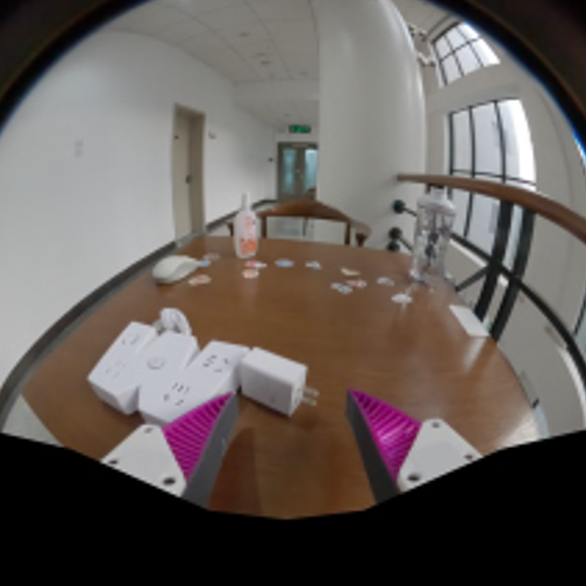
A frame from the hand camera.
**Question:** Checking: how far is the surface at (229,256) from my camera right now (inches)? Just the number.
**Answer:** 23.0

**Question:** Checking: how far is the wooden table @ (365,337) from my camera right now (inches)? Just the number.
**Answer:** 12.6

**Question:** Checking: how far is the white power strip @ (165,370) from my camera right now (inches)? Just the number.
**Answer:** 7.8

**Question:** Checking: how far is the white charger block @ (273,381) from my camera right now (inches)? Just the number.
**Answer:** 7.5

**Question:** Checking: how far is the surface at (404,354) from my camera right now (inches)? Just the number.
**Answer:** 11.4

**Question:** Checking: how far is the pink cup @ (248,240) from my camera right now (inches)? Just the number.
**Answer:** 21.8

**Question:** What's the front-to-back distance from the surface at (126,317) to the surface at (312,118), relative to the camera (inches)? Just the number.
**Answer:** 202.2

